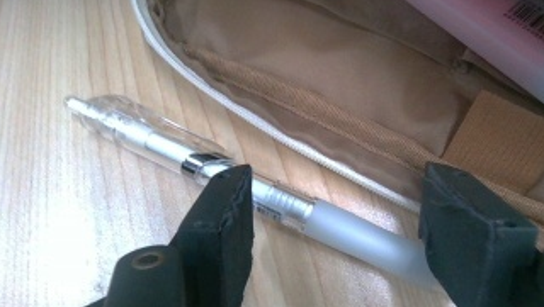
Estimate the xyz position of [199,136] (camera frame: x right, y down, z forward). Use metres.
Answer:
(-0.025, -0.006, 0.132)

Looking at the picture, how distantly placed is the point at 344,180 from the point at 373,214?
0.014 meters

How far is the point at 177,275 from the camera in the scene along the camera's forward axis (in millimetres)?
61

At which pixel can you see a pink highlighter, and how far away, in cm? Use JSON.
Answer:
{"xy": [507, 26], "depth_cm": 10.3}

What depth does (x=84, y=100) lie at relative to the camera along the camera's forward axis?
5.72 inches

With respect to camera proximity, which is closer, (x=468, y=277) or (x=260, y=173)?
(x=468, y=277)

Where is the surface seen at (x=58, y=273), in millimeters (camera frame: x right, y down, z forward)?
(-68, 39, 122)

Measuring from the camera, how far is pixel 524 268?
6.2 cm

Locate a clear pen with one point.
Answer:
(286, 204)

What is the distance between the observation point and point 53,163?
0.139 m

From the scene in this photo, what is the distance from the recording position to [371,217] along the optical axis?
0.113 m

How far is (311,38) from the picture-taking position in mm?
129

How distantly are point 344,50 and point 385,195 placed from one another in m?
0.052

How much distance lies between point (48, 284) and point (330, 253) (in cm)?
9.0

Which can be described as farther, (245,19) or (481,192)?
(245,19)

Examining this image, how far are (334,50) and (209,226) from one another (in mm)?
84

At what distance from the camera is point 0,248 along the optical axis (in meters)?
0.129

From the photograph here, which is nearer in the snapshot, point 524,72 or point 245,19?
point 524,72

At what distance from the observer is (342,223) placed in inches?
4.13
